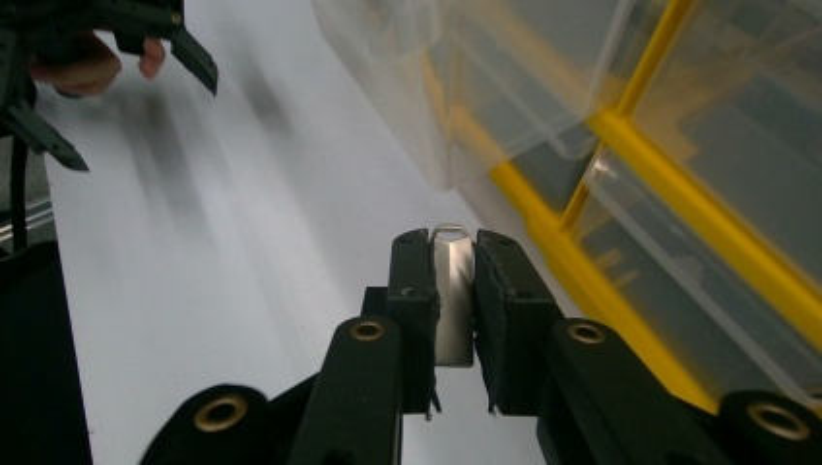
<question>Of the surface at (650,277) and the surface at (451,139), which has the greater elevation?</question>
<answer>The surface at (451,139)</answer>
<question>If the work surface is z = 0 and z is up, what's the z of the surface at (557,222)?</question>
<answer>Roughly 1.1 inches</answer>
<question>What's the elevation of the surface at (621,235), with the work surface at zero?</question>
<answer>Roughly 2.4 inches</answer>
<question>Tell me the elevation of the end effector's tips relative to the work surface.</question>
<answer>Roughly 6.0 inches</answer>
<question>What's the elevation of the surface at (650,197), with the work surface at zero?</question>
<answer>Roughly 4.1 inches</answer>
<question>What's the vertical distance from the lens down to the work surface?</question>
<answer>Roughly 10.0 inches</answer>
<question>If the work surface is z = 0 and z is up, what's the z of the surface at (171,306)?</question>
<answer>Roughly 0.0 inches</answer>
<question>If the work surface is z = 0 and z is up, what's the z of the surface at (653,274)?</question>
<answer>Roughly 2.3 inches</answer>
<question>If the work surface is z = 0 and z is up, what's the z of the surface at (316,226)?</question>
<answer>Roughly 0.0 inches</answer>
